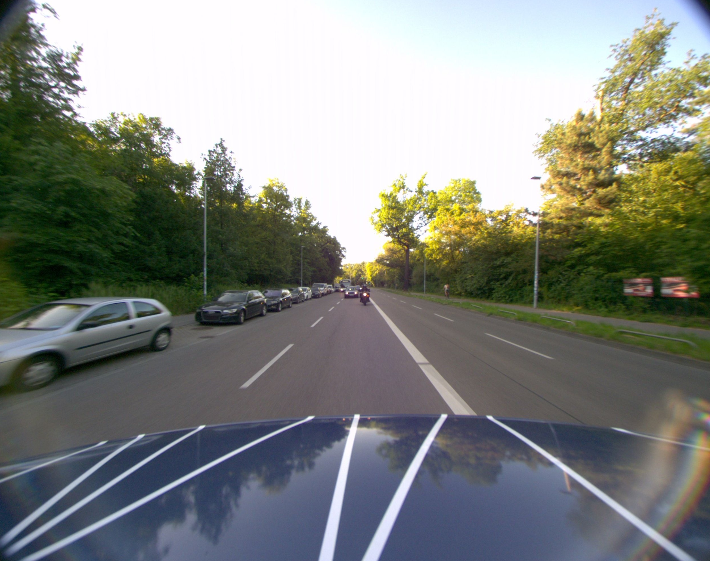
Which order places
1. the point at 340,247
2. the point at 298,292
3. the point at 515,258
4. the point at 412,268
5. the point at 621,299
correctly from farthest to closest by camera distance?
the point at 340,247 > the point at 412,268 > the point at 298,292 > the point at 515,258 > the point at 621,299

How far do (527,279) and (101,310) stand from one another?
22.2 metres

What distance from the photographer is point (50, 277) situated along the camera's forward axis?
10223mm

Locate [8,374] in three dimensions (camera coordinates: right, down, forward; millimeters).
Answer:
(-5290, 1446, 3973)

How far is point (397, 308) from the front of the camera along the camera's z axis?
17.8m

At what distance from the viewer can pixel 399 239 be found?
1774 inches

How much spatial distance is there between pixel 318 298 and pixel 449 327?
77.2 ft

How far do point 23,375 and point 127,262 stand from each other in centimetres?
1184

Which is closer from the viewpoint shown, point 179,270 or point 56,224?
point 56,224

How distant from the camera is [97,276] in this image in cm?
1178

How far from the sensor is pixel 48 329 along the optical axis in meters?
5.60

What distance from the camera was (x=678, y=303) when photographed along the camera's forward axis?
1175 cm

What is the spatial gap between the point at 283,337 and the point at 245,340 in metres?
1.23

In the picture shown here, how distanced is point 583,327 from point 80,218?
2049cm

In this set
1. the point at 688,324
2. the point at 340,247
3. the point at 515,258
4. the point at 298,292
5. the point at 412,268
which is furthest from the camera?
the point at 340,247

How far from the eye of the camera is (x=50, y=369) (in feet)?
14.9

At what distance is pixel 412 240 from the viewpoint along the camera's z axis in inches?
1854

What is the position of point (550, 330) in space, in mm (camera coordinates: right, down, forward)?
(7544, 1939, 9833)

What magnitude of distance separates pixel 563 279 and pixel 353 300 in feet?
54.7

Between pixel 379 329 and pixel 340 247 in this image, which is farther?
pixel 340 247

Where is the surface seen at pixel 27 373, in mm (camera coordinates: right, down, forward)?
(-5260, 1495, 4179)

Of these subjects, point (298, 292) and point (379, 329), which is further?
point (298, 292)

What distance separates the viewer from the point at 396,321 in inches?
459
